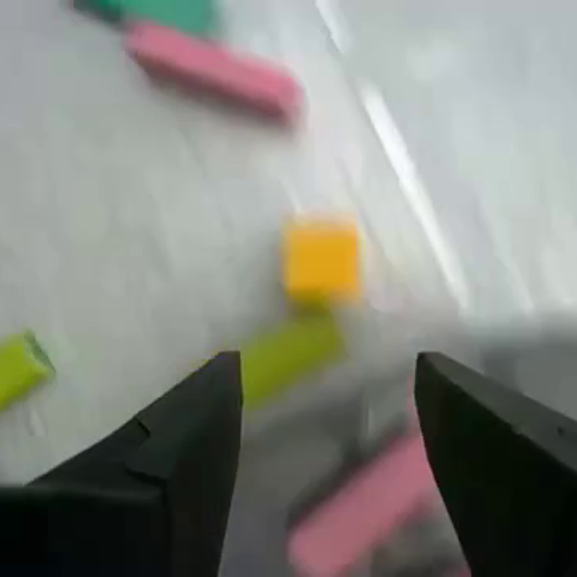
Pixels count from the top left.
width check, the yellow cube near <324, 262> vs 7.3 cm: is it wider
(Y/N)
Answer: N
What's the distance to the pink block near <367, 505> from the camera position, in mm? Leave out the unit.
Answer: 219
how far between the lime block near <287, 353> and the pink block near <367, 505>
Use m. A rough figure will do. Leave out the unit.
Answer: 0.07
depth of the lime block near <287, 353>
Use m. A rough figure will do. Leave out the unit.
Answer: 0.23
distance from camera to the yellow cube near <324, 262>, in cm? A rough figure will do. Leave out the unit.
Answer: 22
